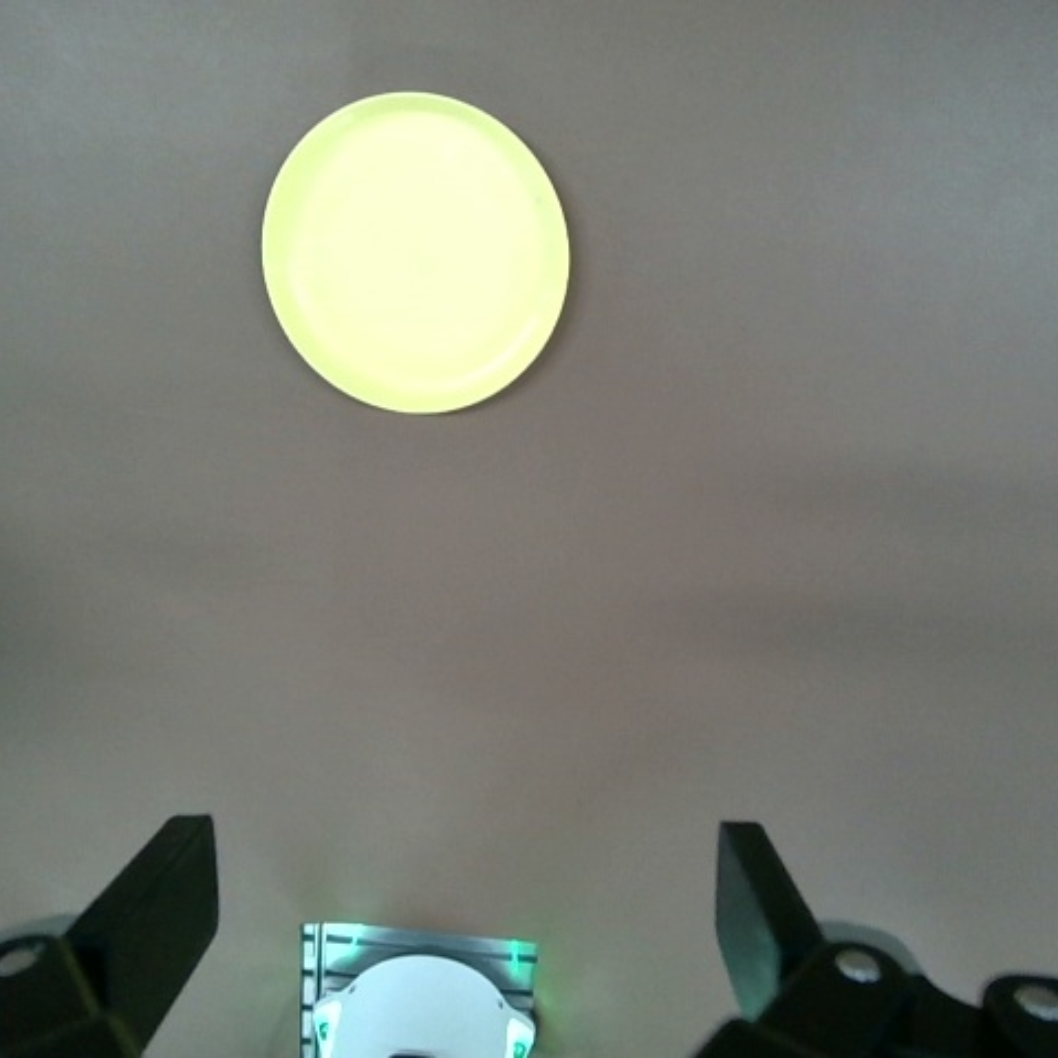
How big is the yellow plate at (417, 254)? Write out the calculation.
Physical span ≈ 18.5 cm
Edges: (415, 93), (415, 411)
Span in the image = 411 - 93 = 318 px
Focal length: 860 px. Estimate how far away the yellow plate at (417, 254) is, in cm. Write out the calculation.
Distance from the camera = focal length * physical span / span in the image = 860 * 18.5 / 318 = 50.0 cm
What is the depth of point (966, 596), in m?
0.587
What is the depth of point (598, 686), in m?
0.616
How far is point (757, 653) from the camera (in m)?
0.605
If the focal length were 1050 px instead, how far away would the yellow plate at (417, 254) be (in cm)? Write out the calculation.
Distance from the camera = focal length * physical span / span in the image = 1050 * 18.5 / 318 = 61.1 cm
